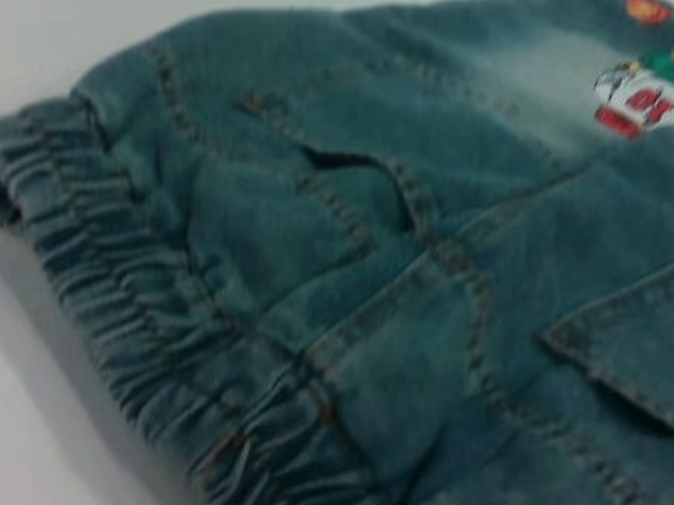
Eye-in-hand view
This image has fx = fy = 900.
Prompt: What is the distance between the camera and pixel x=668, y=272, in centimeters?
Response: 37.1 cm

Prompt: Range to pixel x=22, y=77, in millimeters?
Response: 361 mm

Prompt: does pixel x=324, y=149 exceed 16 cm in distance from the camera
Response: yep

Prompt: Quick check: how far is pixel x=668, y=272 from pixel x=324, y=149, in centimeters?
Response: 14.7 cm

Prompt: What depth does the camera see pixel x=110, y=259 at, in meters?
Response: 0.283 m

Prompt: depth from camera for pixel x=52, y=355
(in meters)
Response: 0.279 m

